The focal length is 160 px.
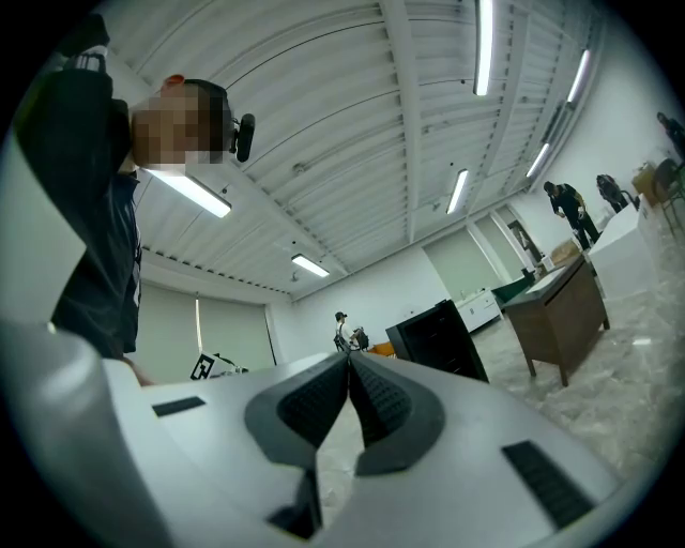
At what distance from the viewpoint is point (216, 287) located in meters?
2.521

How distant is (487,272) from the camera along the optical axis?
11.201 ft

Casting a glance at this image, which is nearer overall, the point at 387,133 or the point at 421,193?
the point at 387,133

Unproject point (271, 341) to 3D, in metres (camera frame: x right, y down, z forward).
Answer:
(-1.831, 1.650, 3.483)

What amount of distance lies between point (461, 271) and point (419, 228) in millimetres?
1547

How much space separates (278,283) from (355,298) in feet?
6.442

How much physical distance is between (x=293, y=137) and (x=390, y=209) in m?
2.027

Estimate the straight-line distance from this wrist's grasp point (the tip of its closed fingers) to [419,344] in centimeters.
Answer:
101.4

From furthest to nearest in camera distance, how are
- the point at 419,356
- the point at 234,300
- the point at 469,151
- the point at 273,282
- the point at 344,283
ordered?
the point at 344,283
the point at 273,282
the point at 234,300
the point at 469,151
the point at 419,356

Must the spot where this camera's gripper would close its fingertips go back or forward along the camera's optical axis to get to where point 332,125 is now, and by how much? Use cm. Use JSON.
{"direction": "forward", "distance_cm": 117.0}

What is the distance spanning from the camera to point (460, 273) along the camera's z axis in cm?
360.6

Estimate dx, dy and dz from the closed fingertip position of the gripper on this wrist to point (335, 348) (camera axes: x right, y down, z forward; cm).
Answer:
(-31.2, 185.9, 376.4)

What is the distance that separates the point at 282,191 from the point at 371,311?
321.3 cm

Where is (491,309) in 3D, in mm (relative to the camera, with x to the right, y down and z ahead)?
(3090, 799, 2773)

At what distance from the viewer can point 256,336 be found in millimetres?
3179

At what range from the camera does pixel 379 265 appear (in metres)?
4.219

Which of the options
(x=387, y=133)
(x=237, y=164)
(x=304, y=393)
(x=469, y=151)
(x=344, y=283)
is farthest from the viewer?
(x=344, y=283)

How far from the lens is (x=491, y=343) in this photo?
6.661 feet

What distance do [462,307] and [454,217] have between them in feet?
7.904

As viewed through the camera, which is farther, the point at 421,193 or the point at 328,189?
the point at 421,193

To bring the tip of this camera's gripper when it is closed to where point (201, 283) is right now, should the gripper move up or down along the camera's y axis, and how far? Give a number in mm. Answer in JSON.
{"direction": "down", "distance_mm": 125}

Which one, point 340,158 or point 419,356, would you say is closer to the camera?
point 419,356

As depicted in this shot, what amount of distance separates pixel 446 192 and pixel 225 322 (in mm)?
5128

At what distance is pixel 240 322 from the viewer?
294.9 cm

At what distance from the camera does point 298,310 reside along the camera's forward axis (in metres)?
4.478

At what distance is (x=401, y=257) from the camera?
4.116 meters

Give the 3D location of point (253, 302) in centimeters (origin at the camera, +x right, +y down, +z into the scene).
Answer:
(-225.2, 70.2, 349.2)
